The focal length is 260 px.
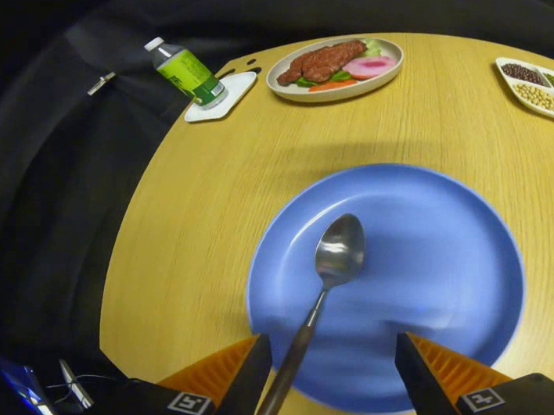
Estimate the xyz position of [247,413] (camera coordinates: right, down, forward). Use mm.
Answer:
(-21, 103, 79)

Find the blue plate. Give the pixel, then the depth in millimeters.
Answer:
(446, 263), 146 millimeters

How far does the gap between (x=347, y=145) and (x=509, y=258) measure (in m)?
0.189

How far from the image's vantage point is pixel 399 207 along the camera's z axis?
0.182 m

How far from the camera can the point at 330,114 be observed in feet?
0.935

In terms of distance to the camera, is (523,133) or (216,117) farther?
(216,117)

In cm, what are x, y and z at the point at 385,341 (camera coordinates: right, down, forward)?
(7.1, 10.5, 14.1)

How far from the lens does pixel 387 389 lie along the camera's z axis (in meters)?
0.117

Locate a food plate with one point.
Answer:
(336, 68)

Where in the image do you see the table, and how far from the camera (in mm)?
[203, 184], 324 mm

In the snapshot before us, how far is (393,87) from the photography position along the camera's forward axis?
0.270m

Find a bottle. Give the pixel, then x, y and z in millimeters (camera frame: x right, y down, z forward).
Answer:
(187, 72), at (-165, -263, 357)

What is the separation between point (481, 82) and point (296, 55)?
30.9 cm

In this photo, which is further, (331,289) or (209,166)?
(209,166)

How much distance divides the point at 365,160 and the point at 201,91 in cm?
33.8

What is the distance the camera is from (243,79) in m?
0.447

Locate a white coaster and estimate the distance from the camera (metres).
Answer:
(223, 99), 0.433 metres

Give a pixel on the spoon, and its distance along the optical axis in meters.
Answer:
[321,295], 0.176 meters

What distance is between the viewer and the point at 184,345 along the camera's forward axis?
227 mm

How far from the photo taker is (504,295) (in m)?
0.109

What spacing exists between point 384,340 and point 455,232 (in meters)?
0.105

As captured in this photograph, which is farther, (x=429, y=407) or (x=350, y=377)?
(x=350, y=377)

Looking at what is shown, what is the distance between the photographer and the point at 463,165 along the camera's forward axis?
17.9 centimetres
